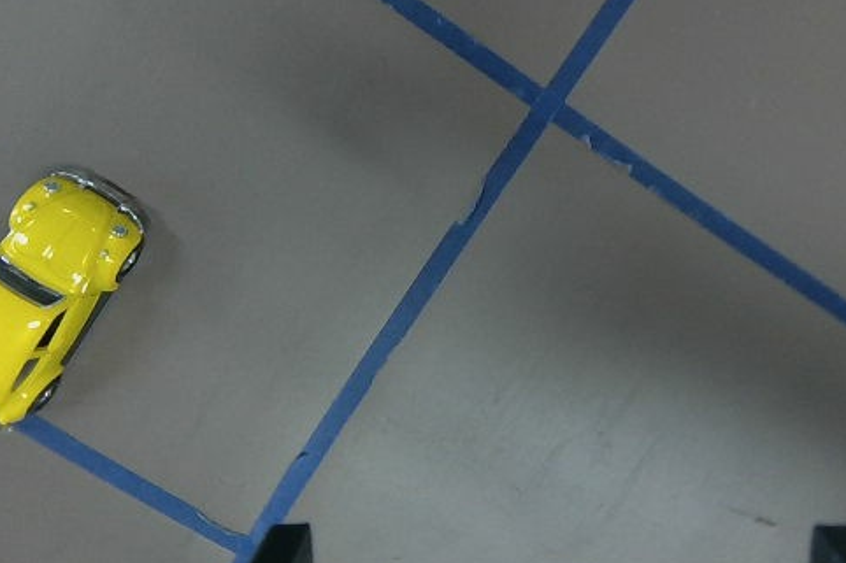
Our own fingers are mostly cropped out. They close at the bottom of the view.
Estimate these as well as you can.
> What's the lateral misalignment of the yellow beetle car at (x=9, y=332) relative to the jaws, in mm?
Left by 193 mm
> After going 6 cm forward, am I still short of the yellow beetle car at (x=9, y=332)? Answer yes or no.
Yes
